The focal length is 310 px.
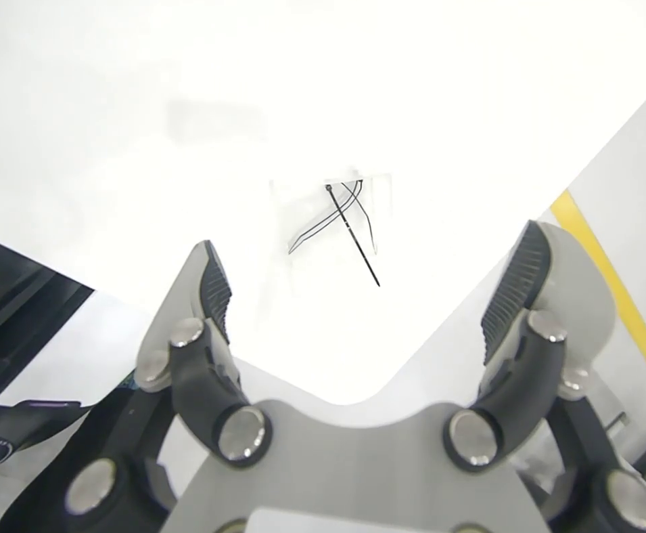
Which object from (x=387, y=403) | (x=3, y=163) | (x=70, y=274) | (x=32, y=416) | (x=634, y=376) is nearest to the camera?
(x=3, y=163)

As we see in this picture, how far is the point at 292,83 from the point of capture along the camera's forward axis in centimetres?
22.4

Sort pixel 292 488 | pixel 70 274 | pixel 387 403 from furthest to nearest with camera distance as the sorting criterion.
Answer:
pixel 387 403 → pixel 70 274 → pixel 292 488

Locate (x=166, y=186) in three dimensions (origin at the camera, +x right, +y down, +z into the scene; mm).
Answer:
(-120, -65, 245)

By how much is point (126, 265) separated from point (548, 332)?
0.954 feet

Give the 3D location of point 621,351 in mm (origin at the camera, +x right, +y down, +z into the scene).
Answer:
(1587, 445, 1497)

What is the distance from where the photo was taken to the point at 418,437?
65 millimetres

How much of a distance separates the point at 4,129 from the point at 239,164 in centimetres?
14.5

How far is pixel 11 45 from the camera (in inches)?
7.70

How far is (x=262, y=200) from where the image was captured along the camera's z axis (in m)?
0.261

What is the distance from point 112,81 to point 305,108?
0.131m

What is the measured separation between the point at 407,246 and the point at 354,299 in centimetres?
7.6

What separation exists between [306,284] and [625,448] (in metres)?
2.748

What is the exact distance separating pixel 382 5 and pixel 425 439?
281mm

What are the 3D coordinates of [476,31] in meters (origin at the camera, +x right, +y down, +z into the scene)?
(0.134, -0.206, 0.222)

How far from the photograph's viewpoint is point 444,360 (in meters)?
1.381

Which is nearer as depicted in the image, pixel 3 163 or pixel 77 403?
pixel 3 163

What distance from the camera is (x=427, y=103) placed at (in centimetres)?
24.3

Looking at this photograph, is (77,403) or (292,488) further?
(77,403)

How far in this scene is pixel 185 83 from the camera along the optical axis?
0.215 meters

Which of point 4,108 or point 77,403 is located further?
point 77,403

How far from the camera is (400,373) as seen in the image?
135.8 centimetres

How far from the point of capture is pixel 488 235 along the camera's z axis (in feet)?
1.030
